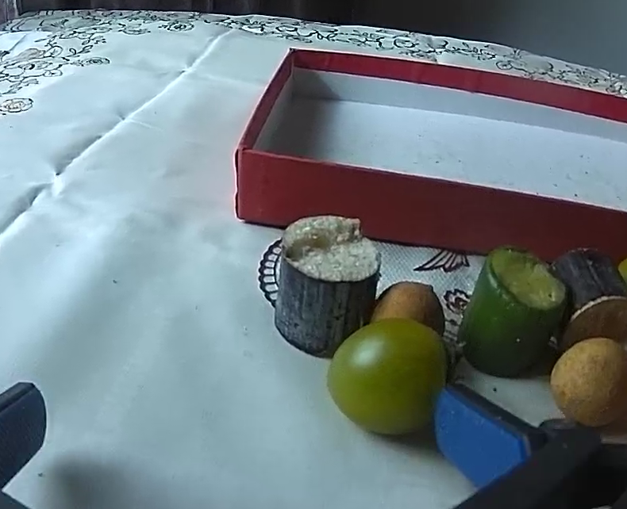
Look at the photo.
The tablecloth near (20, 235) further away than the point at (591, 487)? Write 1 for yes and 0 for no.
1

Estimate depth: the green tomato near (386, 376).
15.5cm

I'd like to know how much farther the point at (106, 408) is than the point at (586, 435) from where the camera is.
7.3cm

